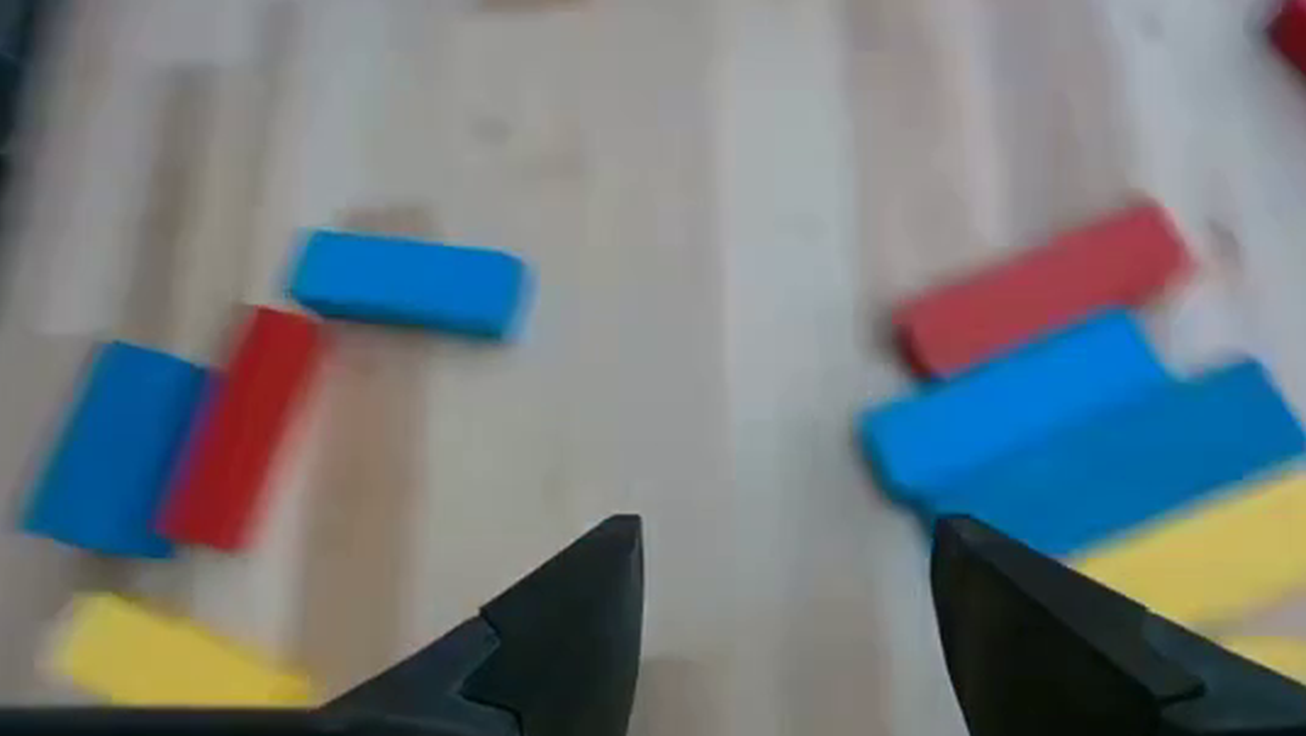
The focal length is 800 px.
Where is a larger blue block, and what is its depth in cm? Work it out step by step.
Pixel: (1209, 435)
Edge pixels: (1093, 421), (1136, 525)
Apparent span = √((1136 − 1093)² + (525 − 421)²) = 113 px
True span ≈ 2.7 cm
Distance from the camera = focal length × true span ÷ apparent span = 800 × 2.7 ÷ 113 = 19.1 cm
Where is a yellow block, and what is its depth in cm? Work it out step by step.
Pixel: (1209, 566)
Edge pixels: (1199, 509), (1241, 616)
Apparent span = √((1241 − 1199)² + (616 − 509)²) = 115 px
True span ≈ 2.6 cm
Distance from the camera = focal length × true span ÷ apparent span = 800 × 2.6 ÷ 115 = 18.1 cm
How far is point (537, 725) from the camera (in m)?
0.065
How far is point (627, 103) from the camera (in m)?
0.269
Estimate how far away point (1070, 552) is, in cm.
19.1
